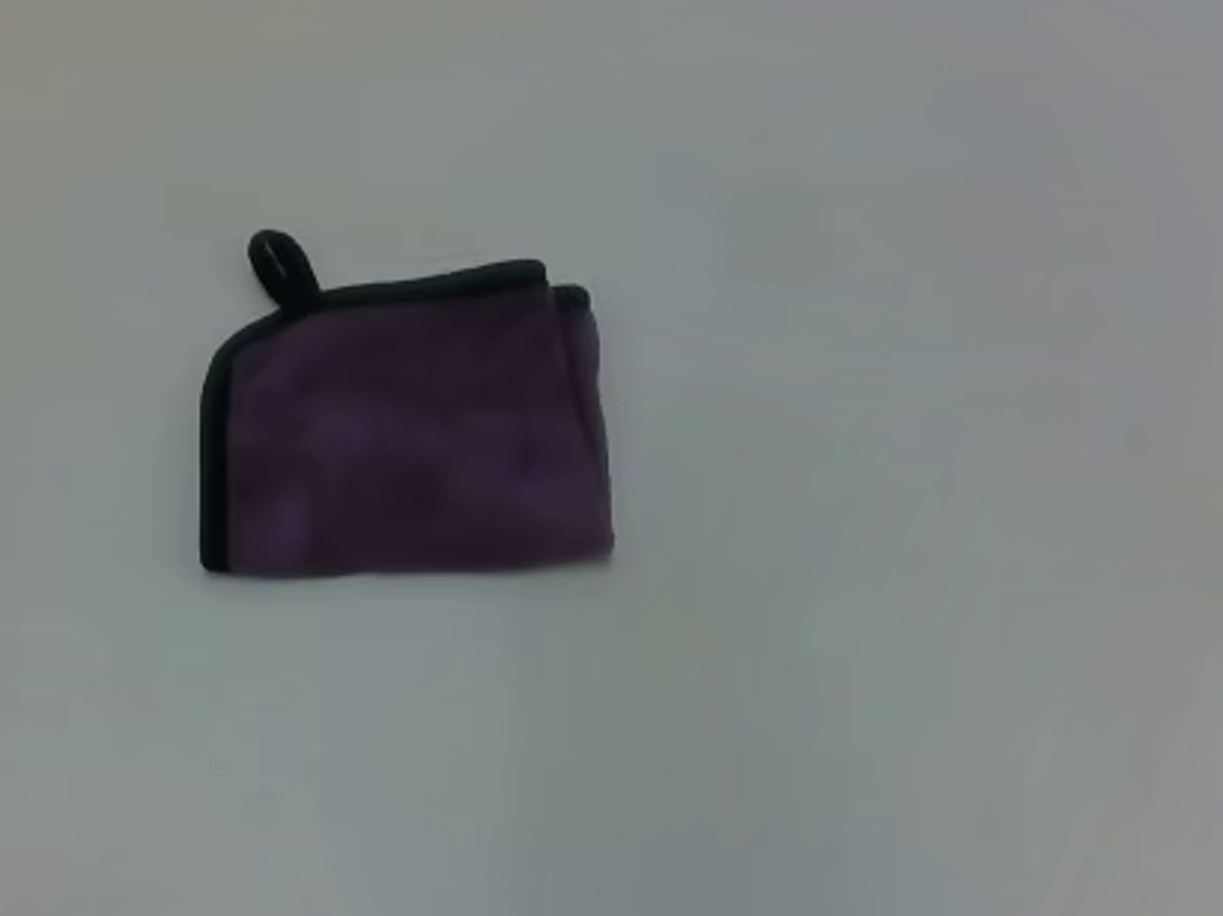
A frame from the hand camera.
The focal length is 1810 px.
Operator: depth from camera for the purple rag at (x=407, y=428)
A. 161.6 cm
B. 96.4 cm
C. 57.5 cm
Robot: C
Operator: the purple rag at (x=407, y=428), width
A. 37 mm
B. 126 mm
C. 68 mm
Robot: B
